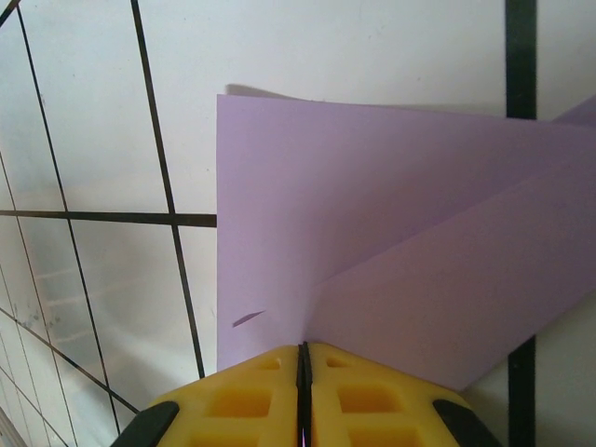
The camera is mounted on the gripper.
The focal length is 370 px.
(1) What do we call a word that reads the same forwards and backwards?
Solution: A palindrome
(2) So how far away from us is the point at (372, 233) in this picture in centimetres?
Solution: Around 7.3cm.
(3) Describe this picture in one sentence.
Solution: Yellow gripper fingers are over folded or overlapping purple paper lying on a white surface with a grid of dark lines.
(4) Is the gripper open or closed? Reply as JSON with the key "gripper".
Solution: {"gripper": "closed"}
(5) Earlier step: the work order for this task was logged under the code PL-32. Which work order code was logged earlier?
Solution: The work order code logged earlier was PL-32.
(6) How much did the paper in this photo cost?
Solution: Can't tell from the photo.
